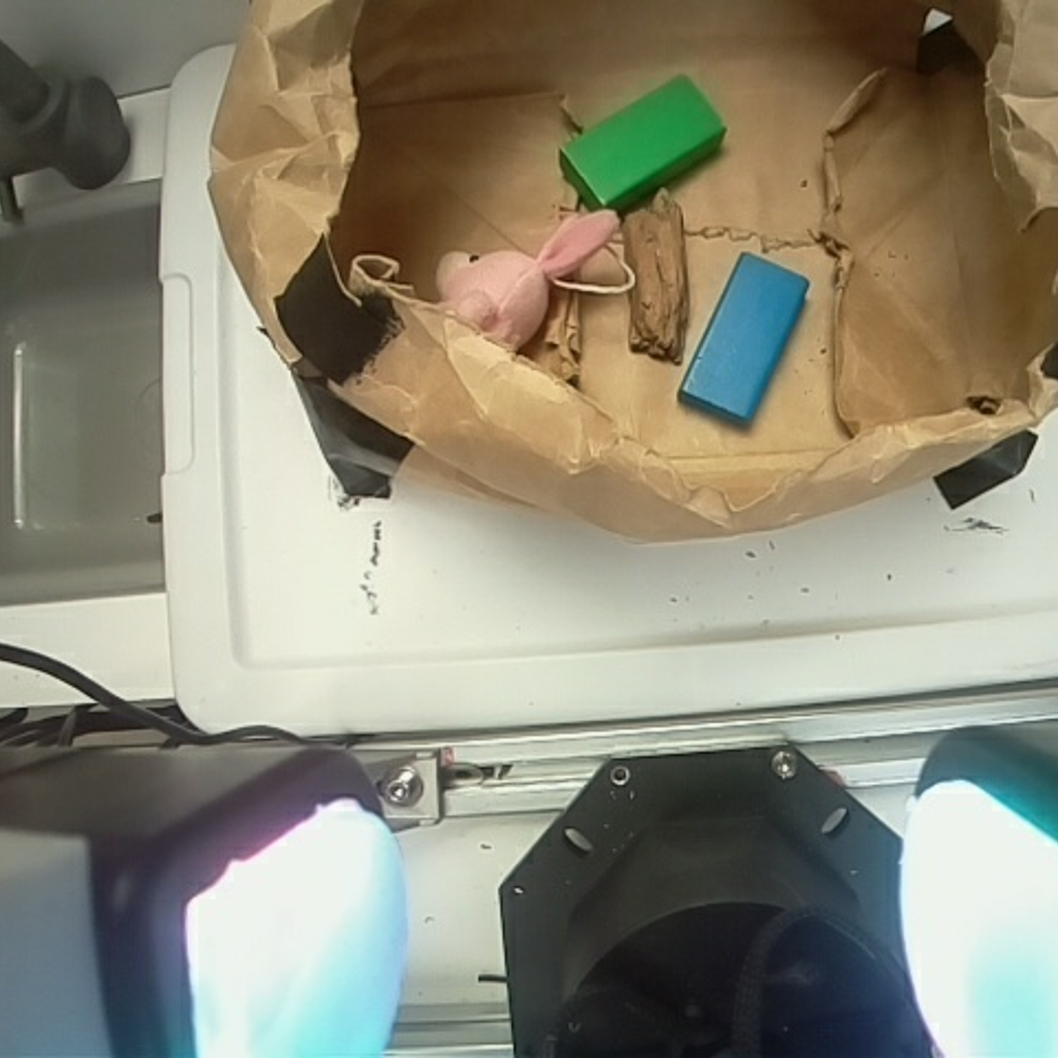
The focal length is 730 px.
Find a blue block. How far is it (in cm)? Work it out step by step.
Pixel: (746, 333)
Edge pixels: (712, 413), (779, 264)
Span in the image = sqrt((779 - 712)**2 + (413 - 264)**2) = 163 px
Real span ~ 6.4 cm
Depth = focal length * real span / span in the image = 730 * 6.4 / 163 = 28.7 cm
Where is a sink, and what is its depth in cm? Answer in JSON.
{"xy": [51, 419], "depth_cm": 32.8}
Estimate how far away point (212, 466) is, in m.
0.29
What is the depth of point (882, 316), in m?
0.28
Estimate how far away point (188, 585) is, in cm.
28.5
